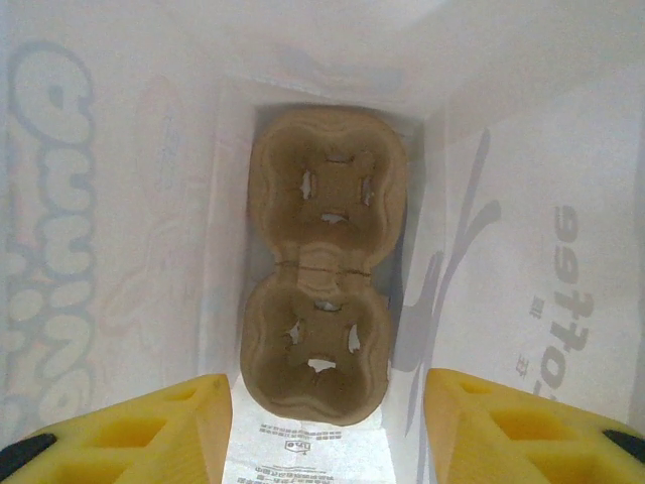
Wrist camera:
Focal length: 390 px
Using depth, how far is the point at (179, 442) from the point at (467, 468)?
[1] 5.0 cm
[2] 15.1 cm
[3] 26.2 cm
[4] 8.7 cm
1
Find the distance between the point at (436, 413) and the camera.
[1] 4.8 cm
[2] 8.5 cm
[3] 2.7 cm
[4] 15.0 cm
2
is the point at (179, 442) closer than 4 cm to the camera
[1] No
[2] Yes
1
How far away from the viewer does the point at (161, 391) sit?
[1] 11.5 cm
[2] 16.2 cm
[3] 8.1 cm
3
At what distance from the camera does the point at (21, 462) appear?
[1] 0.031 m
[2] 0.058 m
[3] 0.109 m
2
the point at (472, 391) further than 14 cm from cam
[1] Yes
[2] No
2
